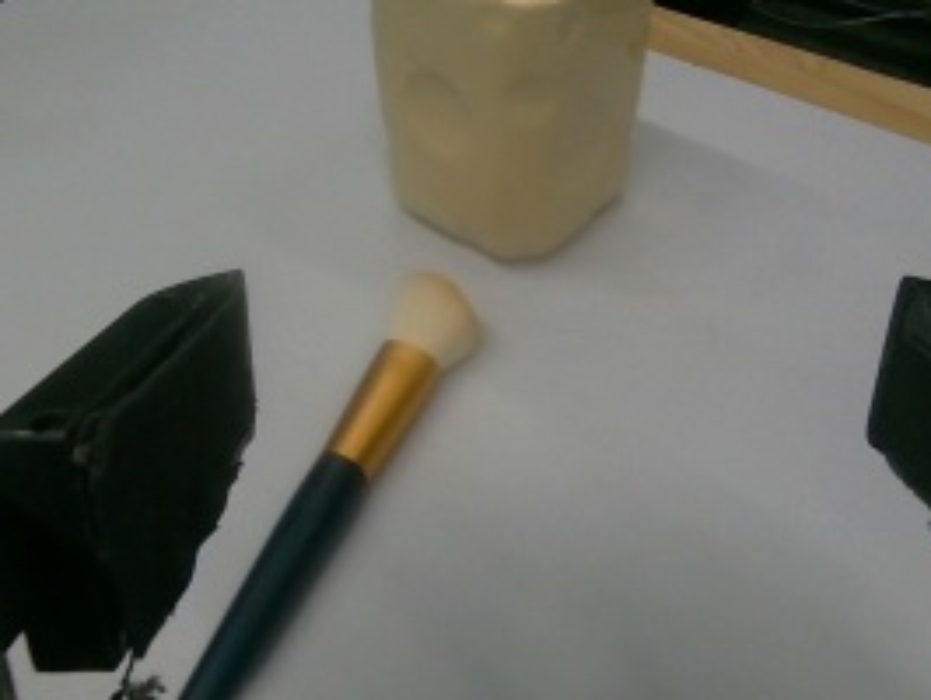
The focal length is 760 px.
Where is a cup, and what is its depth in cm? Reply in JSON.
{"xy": [516, 71], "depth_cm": 23.9}
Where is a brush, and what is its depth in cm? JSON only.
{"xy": [348, 453], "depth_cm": 22.3}
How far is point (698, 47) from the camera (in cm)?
48.0
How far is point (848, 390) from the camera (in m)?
0.26
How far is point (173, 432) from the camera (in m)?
0.07
